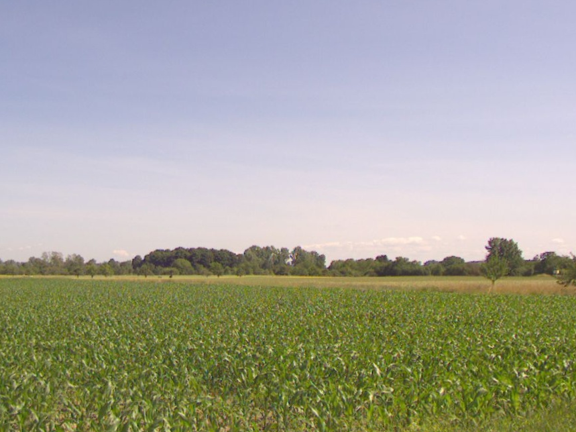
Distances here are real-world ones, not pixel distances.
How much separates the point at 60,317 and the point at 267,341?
1084 cm

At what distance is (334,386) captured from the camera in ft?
32.8

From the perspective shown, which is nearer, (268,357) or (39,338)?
(268,357)

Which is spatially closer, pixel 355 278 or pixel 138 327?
pixel 138 327

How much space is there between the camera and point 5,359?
11.9 meters

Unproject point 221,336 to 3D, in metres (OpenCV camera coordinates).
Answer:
(-1.71, 2.92, 16.58)

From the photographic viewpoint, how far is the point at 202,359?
11.6 metres

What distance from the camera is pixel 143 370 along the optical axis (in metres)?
12.0

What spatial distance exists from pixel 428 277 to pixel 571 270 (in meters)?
13.6

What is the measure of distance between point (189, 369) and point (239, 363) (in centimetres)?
95

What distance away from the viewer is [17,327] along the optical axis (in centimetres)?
1955

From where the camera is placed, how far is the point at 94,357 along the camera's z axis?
12.2 metres

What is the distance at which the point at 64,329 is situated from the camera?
19.7 meters

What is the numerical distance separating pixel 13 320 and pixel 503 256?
59.4m

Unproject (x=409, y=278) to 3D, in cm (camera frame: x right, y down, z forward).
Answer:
(1225, 635, 7235)

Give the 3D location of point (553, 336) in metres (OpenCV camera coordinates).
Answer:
(6.52, 2.94, 18.02)

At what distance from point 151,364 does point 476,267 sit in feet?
212

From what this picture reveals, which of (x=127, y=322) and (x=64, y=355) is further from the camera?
(x=127, y=322)

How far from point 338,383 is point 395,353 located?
3.38 meters

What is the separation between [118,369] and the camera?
506 inches

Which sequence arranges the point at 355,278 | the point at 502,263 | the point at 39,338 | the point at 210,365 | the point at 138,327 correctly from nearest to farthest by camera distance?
the point at 210,365, the point at 39,338, the point at 138,327, the point at 502,263, the point at 355,278

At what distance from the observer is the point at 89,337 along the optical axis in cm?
1714

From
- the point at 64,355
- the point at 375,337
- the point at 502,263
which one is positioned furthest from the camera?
the point at 502,263
